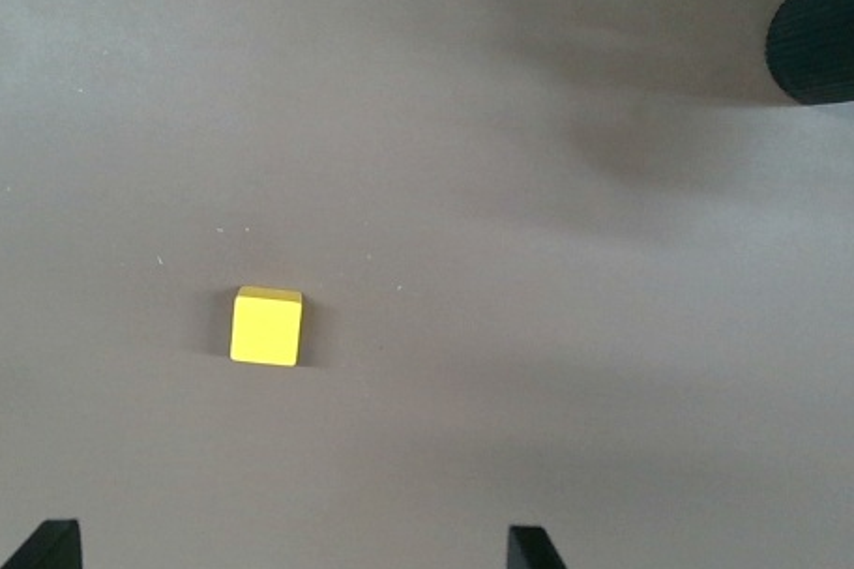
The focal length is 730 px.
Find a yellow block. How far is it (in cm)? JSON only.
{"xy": [266, 315], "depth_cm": 52.3}
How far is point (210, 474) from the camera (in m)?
0.609
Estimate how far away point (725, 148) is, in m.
0.582
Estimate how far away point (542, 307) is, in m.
0.597
